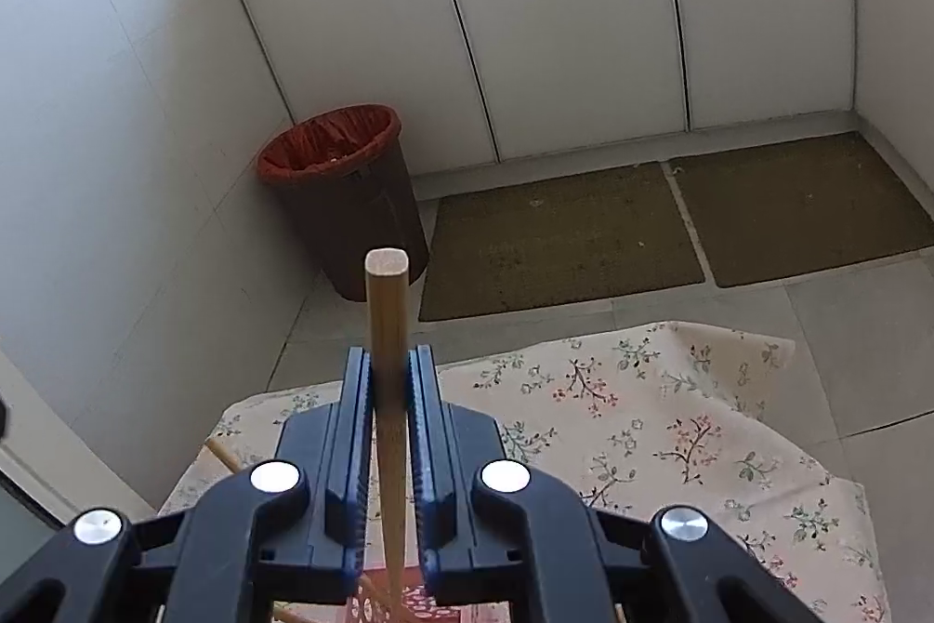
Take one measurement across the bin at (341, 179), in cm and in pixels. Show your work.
Actual span ≈ 22.1 cm
Opposite edges: (293, 226), (410, 180)
Span in the image = sqrt((410 - 293)^2 + (226 - 180)^2) = 126 px
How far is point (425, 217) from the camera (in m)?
1.22
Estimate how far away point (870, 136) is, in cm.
87.6
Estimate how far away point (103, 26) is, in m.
0.69
